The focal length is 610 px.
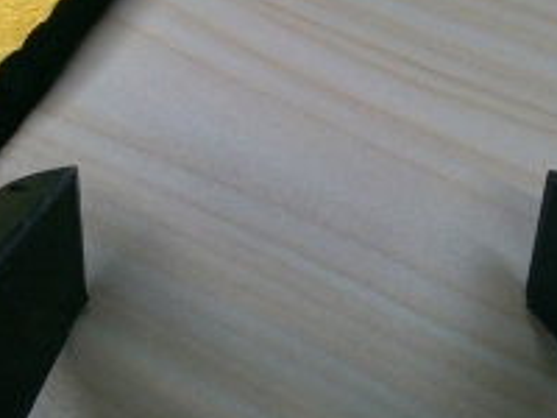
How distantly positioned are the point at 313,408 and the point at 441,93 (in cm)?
6.8

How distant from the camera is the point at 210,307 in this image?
10.6cm

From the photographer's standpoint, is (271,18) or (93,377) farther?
(271,18)

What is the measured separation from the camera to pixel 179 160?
11.7 cm

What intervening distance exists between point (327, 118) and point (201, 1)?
0.135 feet

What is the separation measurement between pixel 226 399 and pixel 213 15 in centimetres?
8.1

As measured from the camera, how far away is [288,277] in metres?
0.109

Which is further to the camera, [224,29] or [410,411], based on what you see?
[224,29]

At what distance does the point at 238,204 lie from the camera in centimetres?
11.4

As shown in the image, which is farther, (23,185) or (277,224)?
(277,224)

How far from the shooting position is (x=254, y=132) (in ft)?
0.395

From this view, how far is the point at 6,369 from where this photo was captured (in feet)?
0.223

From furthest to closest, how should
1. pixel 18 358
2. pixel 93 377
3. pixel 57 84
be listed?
pixel 57 84, pixel 93 377, pixel 18 358

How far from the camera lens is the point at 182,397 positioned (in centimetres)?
10.0

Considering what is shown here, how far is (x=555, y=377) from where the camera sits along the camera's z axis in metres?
0.104

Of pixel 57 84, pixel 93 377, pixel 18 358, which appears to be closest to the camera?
pixel 18 358

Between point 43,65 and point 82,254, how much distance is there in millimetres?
46

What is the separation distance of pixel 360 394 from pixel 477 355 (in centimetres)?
2.1

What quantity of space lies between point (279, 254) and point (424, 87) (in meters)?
0.048

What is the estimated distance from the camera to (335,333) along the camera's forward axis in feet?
0.345

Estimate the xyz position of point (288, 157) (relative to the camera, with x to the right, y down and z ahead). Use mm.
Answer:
(2, -10, 118)

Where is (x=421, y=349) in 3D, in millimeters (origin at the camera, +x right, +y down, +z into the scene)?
(24, 23, 105)

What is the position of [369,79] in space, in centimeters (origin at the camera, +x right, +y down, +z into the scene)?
(1.9, -2.7, 12.7)
